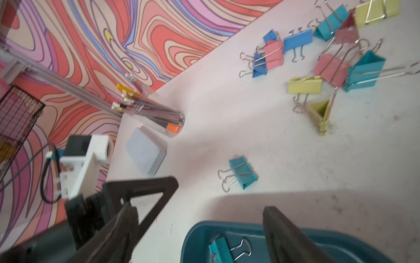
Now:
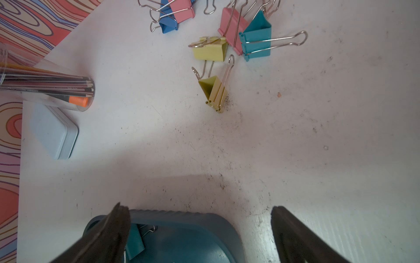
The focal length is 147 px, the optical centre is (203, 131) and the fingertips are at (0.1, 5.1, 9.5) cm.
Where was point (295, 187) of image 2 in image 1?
out of view
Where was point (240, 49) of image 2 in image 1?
[340, 82]
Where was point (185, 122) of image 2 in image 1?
[281, 145]
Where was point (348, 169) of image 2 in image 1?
out of view
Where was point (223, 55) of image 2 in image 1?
[320, 88]
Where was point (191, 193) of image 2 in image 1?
[295, 214]
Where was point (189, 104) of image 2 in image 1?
[284, 129]
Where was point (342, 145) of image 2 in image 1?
out of view
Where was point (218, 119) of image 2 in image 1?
[321, 142]
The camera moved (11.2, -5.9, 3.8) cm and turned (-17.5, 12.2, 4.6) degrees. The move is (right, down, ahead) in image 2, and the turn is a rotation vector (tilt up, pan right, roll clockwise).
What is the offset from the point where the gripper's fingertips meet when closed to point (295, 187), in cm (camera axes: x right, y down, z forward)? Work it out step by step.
In image 1: out of view, so can't triangulate
Estimated depth ≈ 17.9 cm
Right of the camera ≈ 11.2 cm
Down from the camera ≈ 6.3 cm
Offset = (right, down, depth) - fingertips = (11.2, 6.3, 17.9) - (0.1, 5.1, 9.5) = (11.1, 1.2, 8.4) cm
Would closing now pinch that exact spot? no
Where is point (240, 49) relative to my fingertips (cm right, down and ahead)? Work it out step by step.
In image 1: (340, 82)
Lens distortion: small
With the camera's turn undone = (340, 82) rotated by (17.5, -12.2, -4.6) degrees = (301, 28)
Disparity in x = 301 - 240 = 61 px
Pixels from centre = 301 - 203 = 98 px
Depth = (focal length * move right - pixels from centre * move ahead) / disparity = (147 * 11.2 - 98 * 3.8) / 61 = (1646.4 - 372.4) / 61 = 1274 / 61 = 20.9 cm
Right of the camera ≈ 5.3 cm
Down from the camera ≈ -10.8 cm
Offset = (right, down, depth) - fingertips = (5.3, -10.8, 20.9) - (0.1, 5.1, 9.5) = (5.2, -15.9, 11.4) cm
Would closing now pinch that exact spot? no
